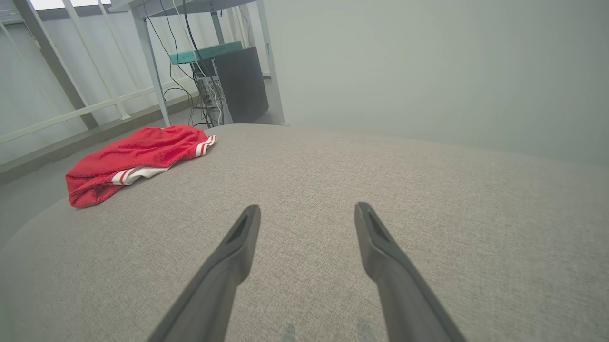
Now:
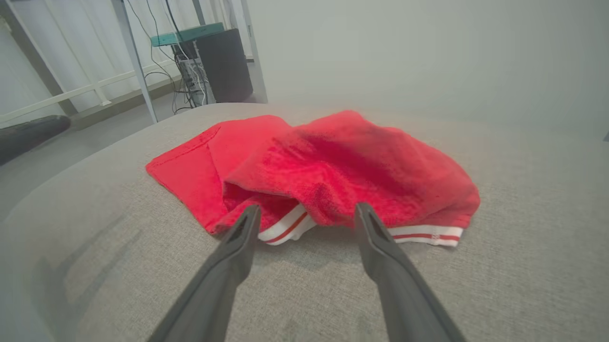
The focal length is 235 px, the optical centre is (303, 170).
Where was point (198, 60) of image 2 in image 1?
[215, 77]
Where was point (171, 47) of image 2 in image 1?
[190, 65]
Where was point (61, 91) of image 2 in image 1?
[83, 105]
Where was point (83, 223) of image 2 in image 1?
[78, 267]
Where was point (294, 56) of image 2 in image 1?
[313, 75]
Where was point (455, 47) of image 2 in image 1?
[492, 67]
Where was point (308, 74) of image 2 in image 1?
[327, 94]
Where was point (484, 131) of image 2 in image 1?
[544, 168]
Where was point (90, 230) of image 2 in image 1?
[85, 277]
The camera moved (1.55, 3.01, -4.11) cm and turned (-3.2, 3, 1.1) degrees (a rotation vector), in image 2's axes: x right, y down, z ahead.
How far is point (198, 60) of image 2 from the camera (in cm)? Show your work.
In image 1: (215, 77)
Lens distortion: small
With the camera's turn undone = (215, 77) rotated by (3.2, -3, -1.1) degrees = (196, 61)
Disparity in x = 196 − 198 = -2 px, too small to triangulate
Depth ≈ 109.6 cm
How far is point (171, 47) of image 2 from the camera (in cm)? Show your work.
In image 1: (190, 65)
Lens distortion: small
With the camera's turn undone = (190, 65) rotated by (3.2, -3, -1.1) degrees = (169, 48)
Disparity in x = 169 − 171 = -2 px, too small to triangulate
Depth ≈ 110.0 cm
